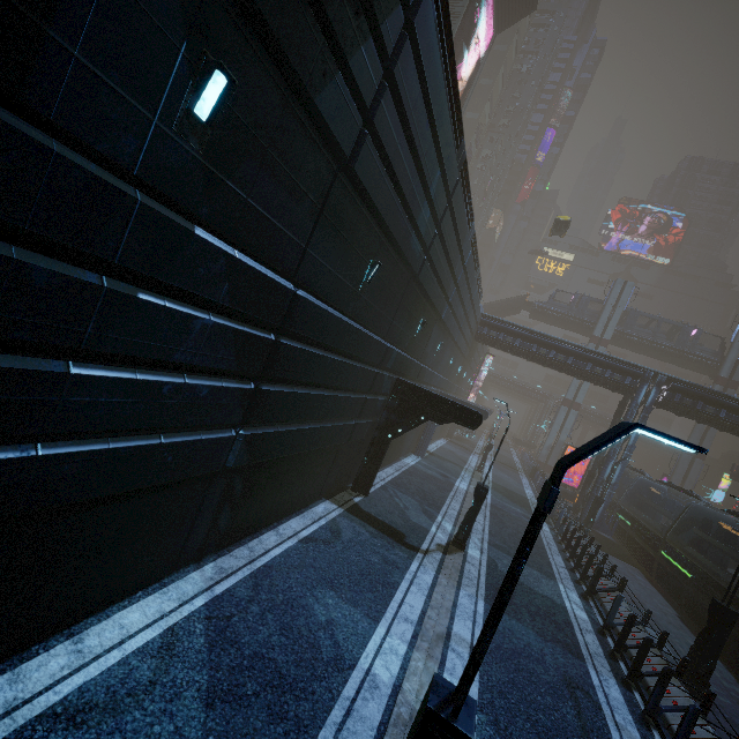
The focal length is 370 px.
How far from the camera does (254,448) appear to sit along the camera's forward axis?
7.45 m

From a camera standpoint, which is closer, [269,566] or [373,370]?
[269,566]

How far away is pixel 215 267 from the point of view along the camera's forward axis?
16.0 feet

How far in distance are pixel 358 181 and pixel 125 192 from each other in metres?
4.58

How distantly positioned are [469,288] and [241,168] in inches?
715

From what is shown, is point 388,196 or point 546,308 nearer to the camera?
point 388,196

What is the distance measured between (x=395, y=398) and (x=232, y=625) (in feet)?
31.1

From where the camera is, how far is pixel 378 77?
6391 mm

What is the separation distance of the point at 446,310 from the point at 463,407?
19.8ft

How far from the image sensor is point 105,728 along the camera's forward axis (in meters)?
4.39

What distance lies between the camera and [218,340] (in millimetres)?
5441

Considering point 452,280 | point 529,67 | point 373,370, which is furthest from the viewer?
point 529,67

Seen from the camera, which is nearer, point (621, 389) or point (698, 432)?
point (621, 389)

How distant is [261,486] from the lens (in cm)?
877

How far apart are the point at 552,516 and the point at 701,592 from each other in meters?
8.48

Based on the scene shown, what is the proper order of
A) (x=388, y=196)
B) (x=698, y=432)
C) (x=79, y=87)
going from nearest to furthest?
(x=79, y=87), (x=388, y=196), (x=698, y=432)

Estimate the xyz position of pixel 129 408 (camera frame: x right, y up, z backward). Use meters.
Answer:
(-2.96, -0.48, -4.56)

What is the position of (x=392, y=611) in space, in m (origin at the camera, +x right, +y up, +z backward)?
(0.53, -5.65, -8.62)

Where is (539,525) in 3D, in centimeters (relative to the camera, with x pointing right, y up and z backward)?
(154, -142, -335)

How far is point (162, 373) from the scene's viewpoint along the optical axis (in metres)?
4.87

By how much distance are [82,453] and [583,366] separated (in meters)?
30.7

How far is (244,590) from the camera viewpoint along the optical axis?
24.2 ft

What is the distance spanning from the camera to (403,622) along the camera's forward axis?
8.39 m
